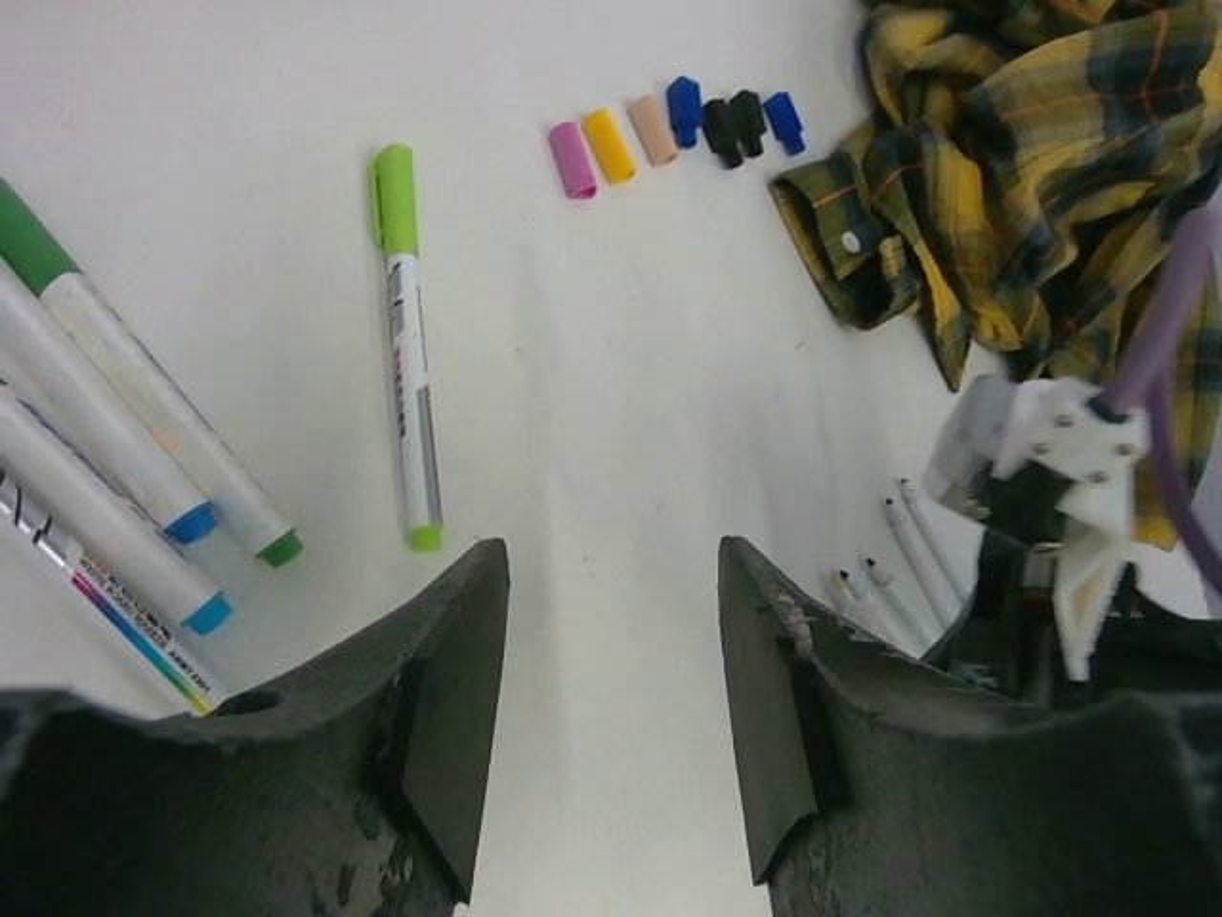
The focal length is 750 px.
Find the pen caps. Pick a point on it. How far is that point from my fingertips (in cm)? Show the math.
Where the fingertips would meet: at (610, 553), depth ≈ 14.9 cm
Pen caps: at (663, 134), depth ≈ 34.5 cm
Ahead = object depth - fingertip depth = 34.5 - 14.9 = 19.6 cm
Right of the fingertips ≈ 2.1 cm
Down from the fingertips ≈ -16.9 cm
Total distance = sqrt(ahead^2 + right^2 + down^2) = sqrt(19.6^2 + 2.1^2 + (-16.9)^2) = 26.0 cm
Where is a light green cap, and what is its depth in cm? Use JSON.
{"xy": [392, 197], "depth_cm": 25.2}
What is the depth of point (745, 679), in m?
0.11
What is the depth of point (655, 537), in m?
0.30
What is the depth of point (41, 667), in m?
0.17
